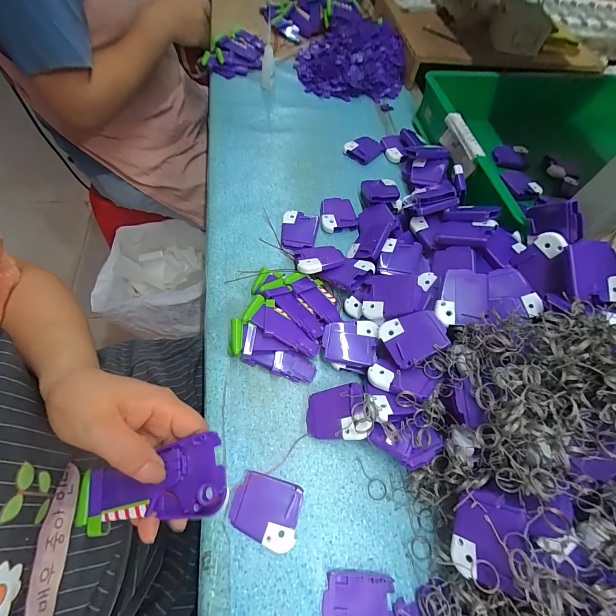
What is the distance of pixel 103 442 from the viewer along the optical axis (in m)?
0.205

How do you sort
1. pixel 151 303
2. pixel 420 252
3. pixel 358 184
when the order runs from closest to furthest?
pixel 420 252
pixel 358 184
pixel 151 303

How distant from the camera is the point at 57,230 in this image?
143.4cm

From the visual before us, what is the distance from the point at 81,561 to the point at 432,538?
0.304 m

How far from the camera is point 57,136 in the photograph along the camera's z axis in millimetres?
688

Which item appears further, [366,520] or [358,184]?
[358,184]

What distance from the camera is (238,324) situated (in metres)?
0.333

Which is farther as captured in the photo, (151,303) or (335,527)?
(151,303)

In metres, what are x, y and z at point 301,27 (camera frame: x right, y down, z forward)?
(-0.018, -0.710, 0.782)

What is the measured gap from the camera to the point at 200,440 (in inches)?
8.95

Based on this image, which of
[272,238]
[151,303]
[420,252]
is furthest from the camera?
[151,303]

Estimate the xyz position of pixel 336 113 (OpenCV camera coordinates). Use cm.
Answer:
(5.2, -36.0, 57.1)

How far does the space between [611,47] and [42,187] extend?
1.997 m

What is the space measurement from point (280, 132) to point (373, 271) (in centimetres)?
34.7

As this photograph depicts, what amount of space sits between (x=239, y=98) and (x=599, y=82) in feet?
2.217

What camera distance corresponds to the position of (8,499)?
0.202m

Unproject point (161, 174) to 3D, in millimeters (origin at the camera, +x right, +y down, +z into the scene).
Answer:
(-337, -308, 711)

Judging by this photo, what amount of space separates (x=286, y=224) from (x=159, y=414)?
11.73 inches

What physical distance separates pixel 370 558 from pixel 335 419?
0.120m

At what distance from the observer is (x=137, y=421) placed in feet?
0.740

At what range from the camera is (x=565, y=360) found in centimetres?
23.3

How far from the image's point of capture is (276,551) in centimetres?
26.8

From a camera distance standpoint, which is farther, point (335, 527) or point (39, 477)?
point (335, 527)
